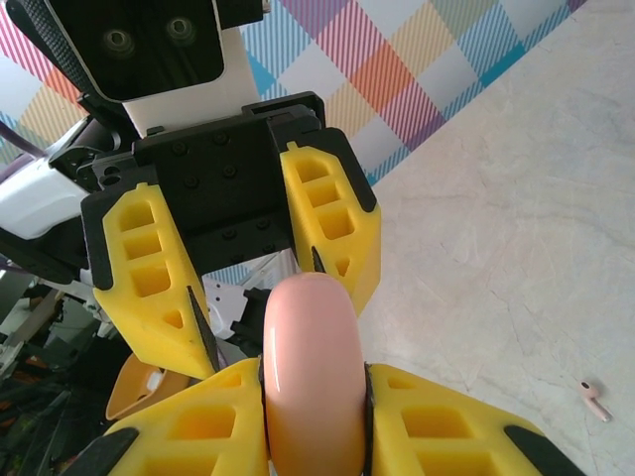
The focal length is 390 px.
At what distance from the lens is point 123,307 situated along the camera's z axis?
10.8 cm

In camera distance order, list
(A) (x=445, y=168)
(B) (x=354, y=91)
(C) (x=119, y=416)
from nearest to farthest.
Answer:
(A) (x=445, y=168)
(B) (x=354, y=91)
(C) (x=119, y=416)

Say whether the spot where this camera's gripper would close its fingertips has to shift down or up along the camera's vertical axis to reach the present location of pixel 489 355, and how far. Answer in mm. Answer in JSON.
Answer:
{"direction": "down", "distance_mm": 86}

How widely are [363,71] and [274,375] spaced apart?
68.4 cm

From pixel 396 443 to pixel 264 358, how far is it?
31mm

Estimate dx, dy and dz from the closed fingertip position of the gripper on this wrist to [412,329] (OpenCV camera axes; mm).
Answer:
(124, 79, 400)

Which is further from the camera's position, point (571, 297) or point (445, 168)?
point (445, 168)

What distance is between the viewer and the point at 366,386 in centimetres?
7.8

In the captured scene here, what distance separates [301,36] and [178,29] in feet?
1.89

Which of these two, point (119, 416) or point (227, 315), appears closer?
point (227, 315)

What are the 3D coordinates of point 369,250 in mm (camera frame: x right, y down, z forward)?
(17, 3, 119)

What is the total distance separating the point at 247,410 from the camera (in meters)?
0.07

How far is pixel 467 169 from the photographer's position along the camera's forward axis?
580 mm

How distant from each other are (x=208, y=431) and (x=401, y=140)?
751mm

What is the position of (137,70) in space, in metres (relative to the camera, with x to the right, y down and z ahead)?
(-0.055, -0.053, 0.121)

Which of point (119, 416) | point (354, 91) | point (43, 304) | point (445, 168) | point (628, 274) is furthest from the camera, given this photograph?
point (43, 304)

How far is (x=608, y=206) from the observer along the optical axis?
15.85 inches

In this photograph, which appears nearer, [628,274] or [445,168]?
[628,274]

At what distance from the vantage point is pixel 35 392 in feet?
10.02

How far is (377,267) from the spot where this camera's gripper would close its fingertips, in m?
0.05

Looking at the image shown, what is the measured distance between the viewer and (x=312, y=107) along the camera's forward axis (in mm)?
169

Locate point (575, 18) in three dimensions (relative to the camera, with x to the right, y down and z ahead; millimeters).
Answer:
(406, -341, 596)

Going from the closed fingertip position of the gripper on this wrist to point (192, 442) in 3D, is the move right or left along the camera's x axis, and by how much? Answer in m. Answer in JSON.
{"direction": "left", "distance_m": 0.020}

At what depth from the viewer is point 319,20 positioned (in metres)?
0.62

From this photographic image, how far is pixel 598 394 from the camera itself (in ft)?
1.06

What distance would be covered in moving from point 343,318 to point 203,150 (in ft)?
0.33

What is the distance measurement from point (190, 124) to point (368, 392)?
130 millimetres
